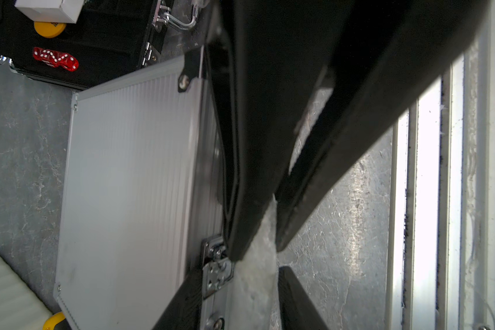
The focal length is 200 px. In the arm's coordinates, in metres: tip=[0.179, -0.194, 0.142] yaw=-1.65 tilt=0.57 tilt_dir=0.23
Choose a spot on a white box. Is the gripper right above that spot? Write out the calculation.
White box: at (57, 11)
Going straight down, the gripper lands at: (264, 224)
Offset right in the image: about -0.248 m
Offset up in the image: about 0.243 m
Image right, in the arm's axes = (cos(yaw), sin(yaw)) = (cos(-1.65), sin(-1.65)) = (-0.079, -0.997)
Image up, in the arm's axes = (-sin(yaw), cos(yaw)) = (0.997, -0.079)
Move = offset right * image right + offset up * image up = -0.248 * (-0.079, -0.997) + 0.243 * (0.997, -0.079) = (0.262, 0.228) m
New position = tip + move = (0.179, -0.194) + (0.262, 0.228) = (0.441, 0.034) m
Length of the move = sqrt(0.262^2 + 0.228^2) = 0.347 m
Lined up (within 0.02 m)? 0.347 >= 0.02, so no
